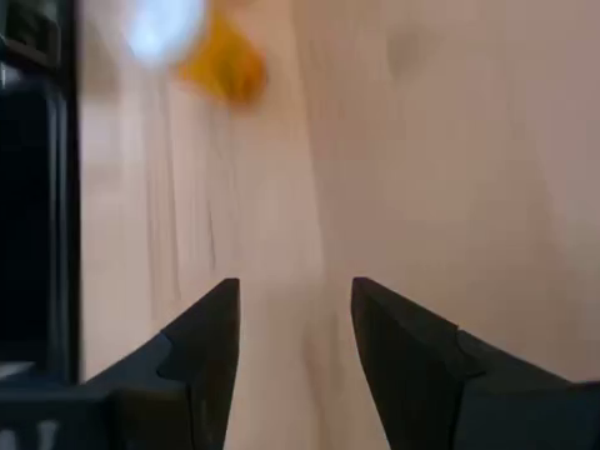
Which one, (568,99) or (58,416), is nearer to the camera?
(58,416)

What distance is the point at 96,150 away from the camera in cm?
27.8

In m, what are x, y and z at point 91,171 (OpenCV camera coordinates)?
(-0.147, -0.038, 0.274)

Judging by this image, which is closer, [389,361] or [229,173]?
[389,361]

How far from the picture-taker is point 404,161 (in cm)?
19.1

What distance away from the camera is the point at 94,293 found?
0.815ft

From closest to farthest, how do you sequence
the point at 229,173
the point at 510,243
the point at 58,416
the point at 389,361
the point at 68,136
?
1. the point at 58,416
2. the point at 389,361
3. the point at 510,243
4. the point at 229,173
5. the point at 68,136

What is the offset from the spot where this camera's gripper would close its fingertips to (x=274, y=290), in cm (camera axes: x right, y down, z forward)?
(-1.4, 1.4, 9.2)

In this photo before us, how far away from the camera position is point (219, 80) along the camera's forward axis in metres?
0.207

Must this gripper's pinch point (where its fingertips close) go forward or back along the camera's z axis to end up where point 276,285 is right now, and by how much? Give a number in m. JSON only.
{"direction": "forward", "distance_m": 0.093}

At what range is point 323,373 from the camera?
0.609ft

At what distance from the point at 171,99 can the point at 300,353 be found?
0.178 metres

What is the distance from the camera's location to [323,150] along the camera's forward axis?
0.680 ft

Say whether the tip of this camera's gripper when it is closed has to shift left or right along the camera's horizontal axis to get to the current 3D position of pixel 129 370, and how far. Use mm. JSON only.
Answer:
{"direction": "left", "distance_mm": 26}

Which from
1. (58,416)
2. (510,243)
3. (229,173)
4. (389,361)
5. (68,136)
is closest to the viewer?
(58,416)

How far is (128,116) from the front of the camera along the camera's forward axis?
27.4 centimetres

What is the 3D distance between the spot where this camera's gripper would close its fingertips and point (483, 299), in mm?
94

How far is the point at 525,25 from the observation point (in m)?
0.183

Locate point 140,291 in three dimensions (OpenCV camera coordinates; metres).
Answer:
(-0.095, 0.040, 0.234)

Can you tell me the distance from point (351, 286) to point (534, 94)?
0.362 feet

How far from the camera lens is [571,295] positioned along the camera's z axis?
158 millimetres

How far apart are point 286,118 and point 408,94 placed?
6.3 cm

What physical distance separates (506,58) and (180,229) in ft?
0.598

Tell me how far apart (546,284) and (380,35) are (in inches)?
5.39

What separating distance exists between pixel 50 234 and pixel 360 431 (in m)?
0.233

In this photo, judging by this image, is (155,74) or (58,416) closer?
(58,416)

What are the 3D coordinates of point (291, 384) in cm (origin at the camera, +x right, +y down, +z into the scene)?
(-0.4, 7.4, 19.0)
